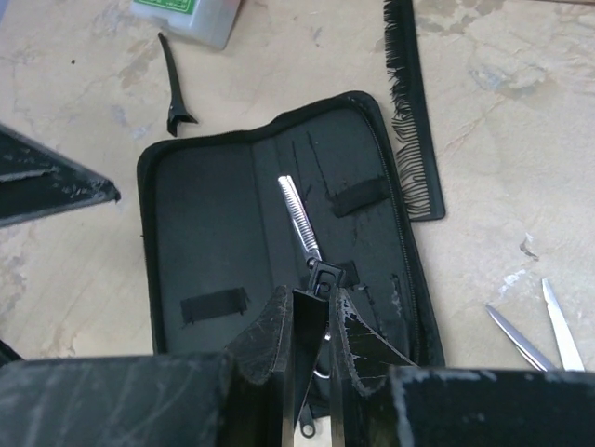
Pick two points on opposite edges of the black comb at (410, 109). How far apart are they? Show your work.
Physical size ≈ 2.2 cm
Edges: (393, 113), (425, 107)
Size in the image = √((425 − 393)² + (113 − 107)²) = 33 px
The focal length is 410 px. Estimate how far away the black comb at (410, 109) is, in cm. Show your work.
Distance = focal length × physical size ÷ size in the image = 410 × 2.2 ÷ 33 = 27.3 cm
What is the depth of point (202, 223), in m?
0.305
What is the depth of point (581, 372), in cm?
3.3
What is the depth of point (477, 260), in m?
0.248
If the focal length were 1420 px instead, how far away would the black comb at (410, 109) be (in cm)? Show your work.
Distance = focal length × physical size ÷ size in the image = 1420 × 2.2 ÷ 33 = 94.7 cm
